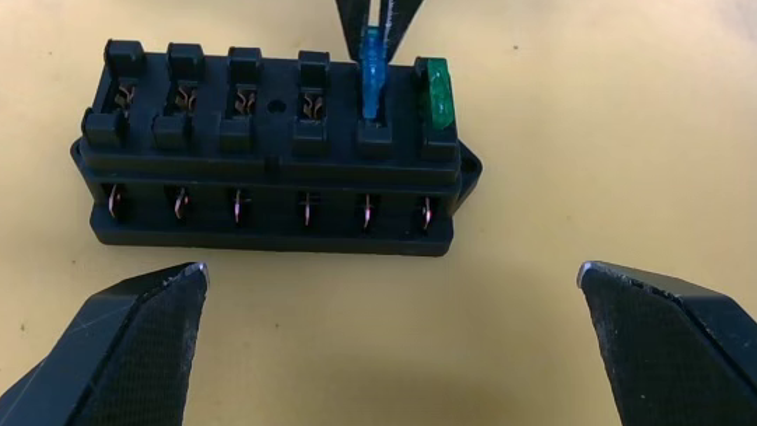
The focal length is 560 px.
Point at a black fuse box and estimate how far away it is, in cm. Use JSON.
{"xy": [245, 150], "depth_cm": 12.5}
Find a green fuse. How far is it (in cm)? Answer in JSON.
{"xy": [437, 69], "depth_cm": 13.2}
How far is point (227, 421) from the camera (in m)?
0.119
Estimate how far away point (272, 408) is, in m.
0.121
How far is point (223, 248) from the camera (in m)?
0.143
